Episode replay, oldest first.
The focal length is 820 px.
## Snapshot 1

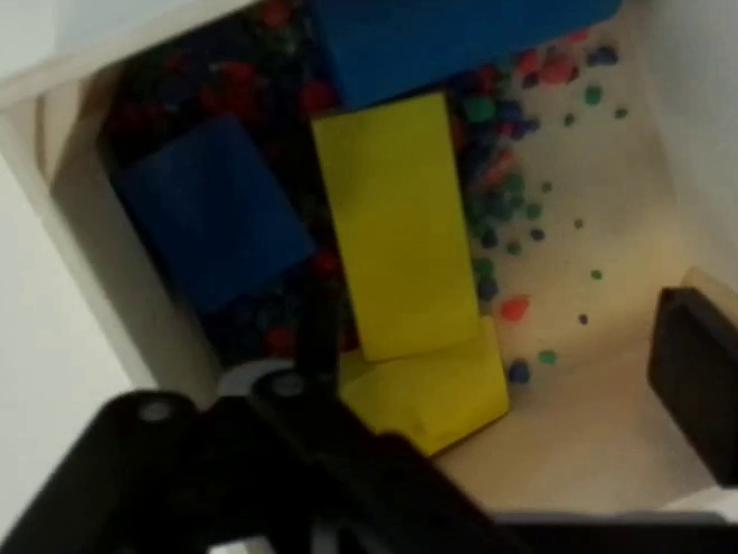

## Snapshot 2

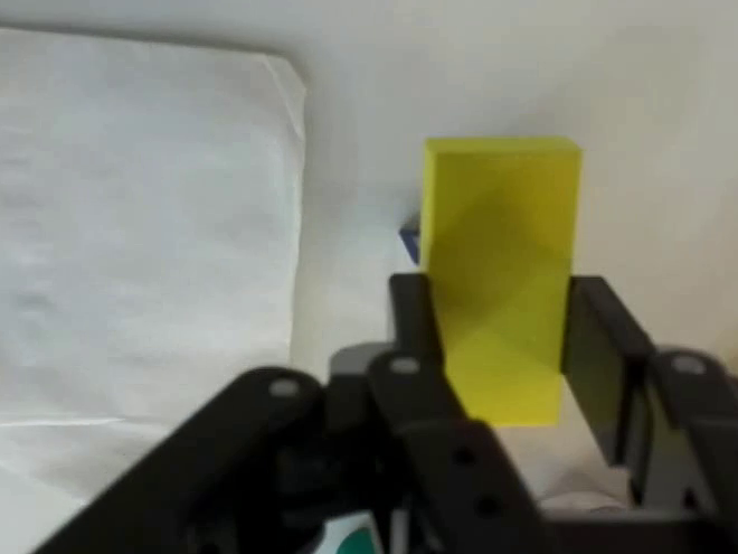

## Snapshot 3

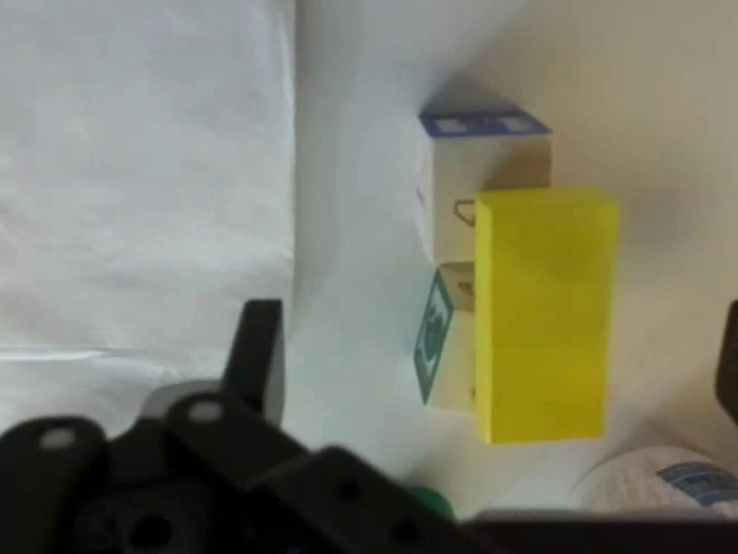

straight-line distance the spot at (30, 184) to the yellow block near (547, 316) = 13.4cm
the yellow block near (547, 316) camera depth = 18.0cm
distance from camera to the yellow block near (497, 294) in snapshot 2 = 17.2cm
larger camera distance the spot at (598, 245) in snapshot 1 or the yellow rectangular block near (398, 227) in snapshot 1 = the spot at (598, 245) in snapshot 1
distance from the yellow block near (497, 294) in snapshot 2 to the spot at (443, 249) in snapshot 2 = 1.5cm
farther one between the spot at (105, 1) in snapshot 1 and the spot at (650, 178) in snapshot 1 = the spot at (650, 178) in snapshot 1
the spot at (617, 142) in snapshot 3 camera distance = 22.0cm
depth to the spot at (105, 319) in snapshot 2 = 25.3cm
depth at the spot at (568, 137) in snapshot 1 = 20.0cm
